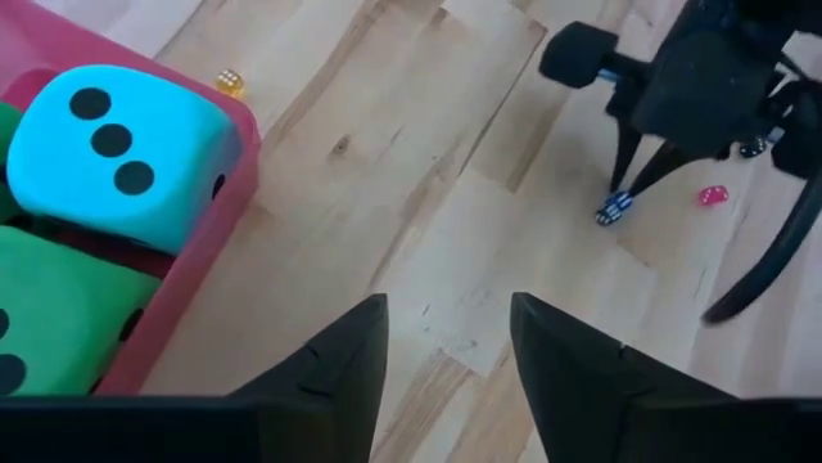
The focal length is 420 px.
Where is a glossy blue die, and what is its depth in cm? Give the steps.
Pixel: (123, 149)
Endpoints: (101, 230), (146, 75)
Span in the image = sqrt((146 - 101)^2 + (230 - 75)^2) = 161 px
Physical span: about 7.9 cm
Distance from the camera = focal length * physical span / span in the image = 420 * 7.9 / 161 = 20.6 cm
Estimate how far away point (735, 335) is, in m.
0.325
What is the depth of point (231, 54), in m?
0.302
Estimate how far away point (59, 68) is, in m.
0.269
